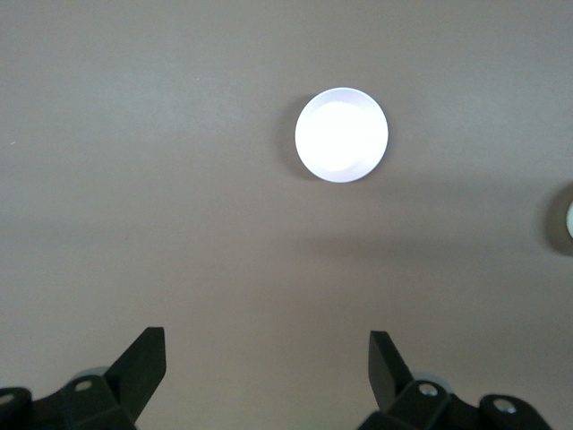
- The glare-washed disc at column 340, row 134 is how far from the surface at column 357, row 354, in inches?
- 13.9 inches
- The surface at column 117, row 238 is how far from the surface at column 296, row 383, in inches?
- 14.8 inches
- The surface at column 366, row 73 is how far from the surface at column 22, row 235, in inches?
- 22.2 inches
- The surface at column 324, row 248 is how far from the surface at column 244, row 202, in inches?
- 5.5 inches
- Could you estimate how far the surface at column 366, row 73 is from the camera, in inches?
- 18.6 inches
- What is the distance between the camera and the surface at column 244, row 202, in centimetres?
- 51.4 centimetres
